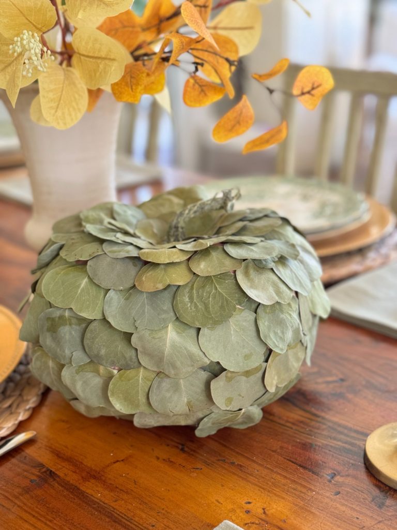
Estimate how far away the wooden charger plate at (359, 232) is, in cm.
95.0
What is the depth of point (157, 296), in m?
0.508
